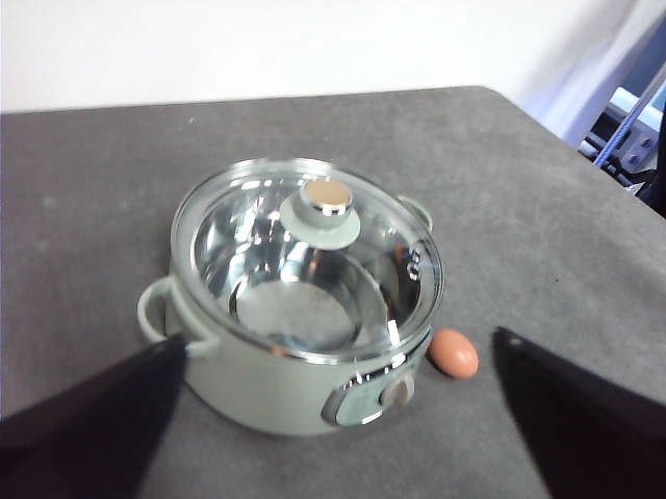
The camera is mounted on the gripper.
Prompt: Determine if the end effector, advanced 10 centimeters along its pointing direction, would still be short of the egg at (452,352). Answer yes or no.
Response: yes

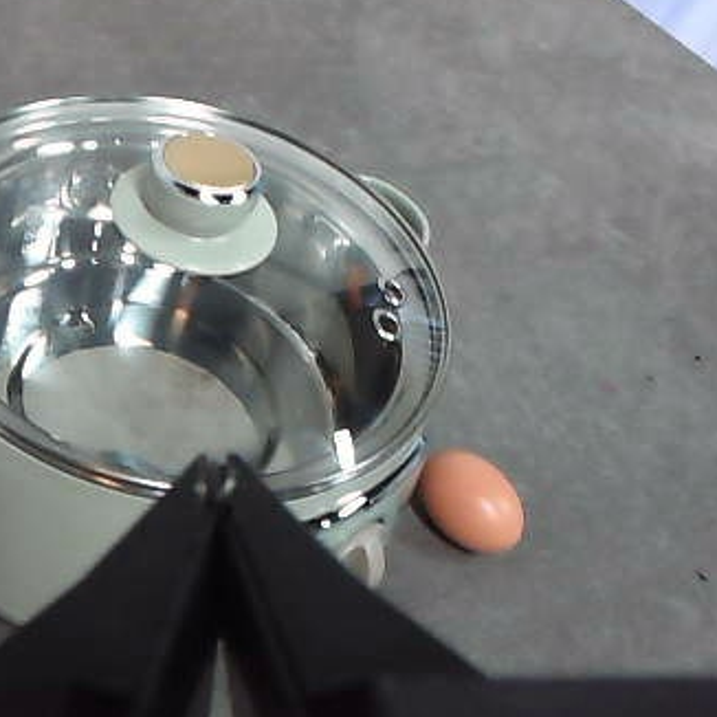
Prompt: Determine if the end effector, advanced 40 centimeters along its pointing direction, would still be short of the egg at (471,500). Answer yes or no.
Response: no

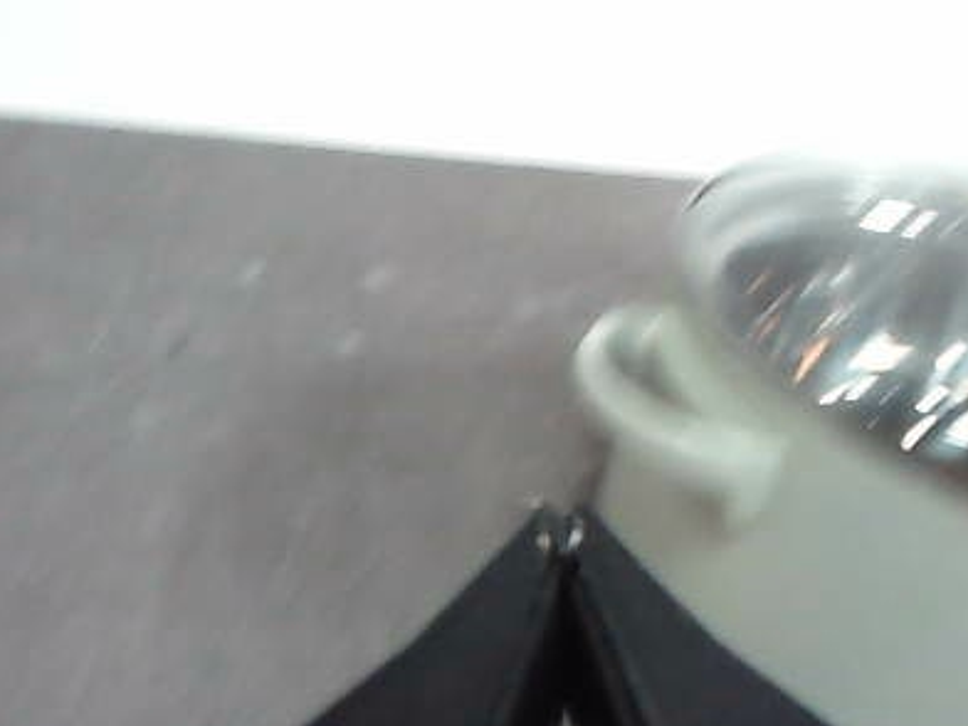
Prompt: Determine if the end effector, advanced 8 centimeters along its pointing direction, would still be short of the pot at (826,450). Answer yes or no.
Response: yes

